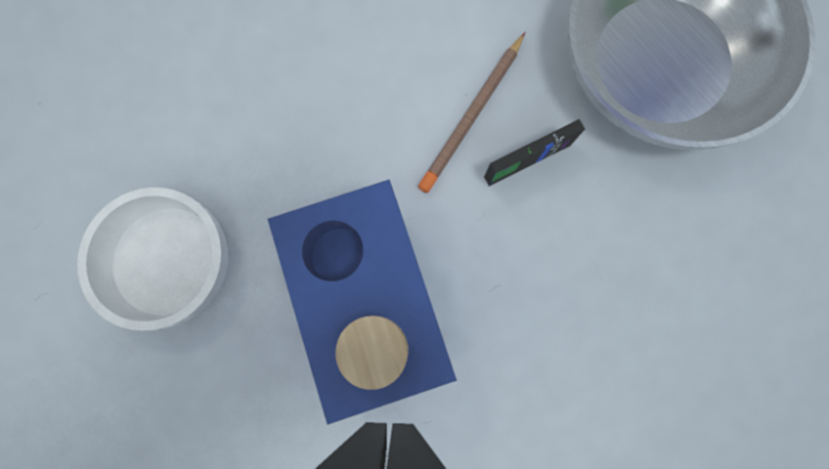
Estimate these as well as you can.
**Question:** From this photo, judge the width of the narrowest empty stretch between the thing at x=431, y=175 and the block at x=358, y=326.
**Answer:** 1.9cm

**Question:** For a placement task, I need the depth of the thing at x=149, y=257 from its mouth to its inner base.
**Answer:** 1.9cm

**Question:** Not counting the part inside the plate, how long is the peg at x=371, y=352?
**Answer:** 1.4cm

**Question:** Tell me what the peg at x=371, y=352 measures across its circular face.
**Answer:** 2.9cm

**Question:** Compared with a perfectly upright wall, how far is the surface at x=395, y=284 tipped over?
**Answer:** 90 degrees

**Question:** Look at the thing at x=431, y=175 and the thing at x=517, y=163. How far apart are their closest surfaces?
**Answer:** 2.3cm

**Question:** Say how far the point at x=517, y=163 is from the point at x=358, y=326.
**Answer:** 13.4cm

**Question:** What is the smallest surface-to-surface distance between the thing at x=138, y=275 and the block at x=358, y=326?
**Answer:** 4.1cm

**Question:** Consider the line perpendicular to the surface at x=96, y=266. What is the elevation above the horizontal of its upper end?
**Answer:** 6 degrees

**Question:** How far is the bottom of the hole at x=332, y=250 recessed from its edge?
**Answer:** 2.2cm

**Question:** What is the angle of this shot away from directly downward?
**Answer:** 9 degrees

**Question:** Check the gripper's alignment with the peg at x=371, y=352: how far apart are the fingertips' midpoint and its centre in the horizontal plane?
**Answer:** 1.7cm

